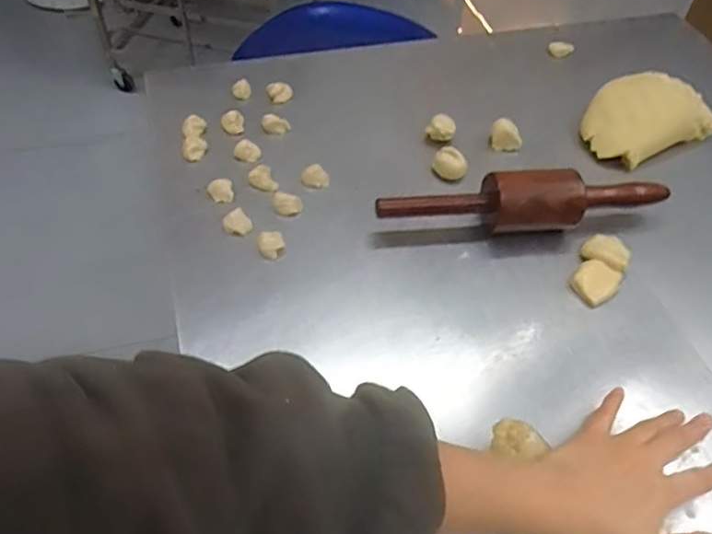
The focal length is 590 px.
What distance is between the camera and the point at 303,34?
1.260 m

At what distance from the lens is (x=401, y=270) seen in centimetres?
56.7

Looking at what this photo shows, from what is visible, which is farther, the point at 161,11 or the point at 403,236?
the point at 161,11

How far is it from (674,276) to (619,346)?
0.112 m

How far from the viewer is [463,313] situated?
21.14 inches

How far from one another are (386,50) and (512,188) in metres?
0.328

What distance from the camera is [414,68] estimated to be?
0.788m

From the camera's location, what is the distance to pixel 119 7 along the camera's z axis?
79.02 inches

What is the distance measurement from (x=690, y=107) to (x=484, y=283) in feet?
1.211

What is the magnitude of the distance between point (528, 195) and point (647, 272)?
0.468ft

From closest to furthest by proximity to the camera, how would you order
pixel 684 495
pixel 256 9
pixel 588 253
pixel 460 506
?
pixel 460 506 < pixel 684 495 < pixel 588 253 < pixel 256 9

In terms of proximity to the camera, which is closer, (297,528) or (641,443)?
(297,528)

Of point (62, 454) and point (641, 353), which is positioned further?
point (641, 353)

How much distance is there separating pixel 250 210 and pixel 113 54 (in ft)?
5.091

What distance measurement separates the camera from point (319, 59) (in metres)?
0.794

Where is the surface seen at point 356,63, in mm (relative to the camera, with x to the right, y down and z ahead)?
(1, -274, 793)

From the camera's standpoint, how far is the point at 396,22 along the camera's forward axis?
1249 millimetres

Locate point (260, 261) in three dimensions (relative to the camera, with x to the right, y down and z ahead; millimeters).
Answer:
(-91, -6, 563)

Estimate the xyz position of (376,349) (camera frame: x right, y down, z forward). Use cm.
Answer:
(1.8, 7.1, 50.9)

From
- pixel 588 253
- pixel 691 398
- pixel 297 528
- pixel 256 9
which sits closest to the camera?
pixel 297 528

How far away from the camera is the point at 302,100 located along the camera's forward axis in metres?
0.790

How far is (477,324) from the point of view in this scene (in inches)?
20.95

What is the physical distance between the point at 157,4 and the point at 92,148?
59.1 centimetres
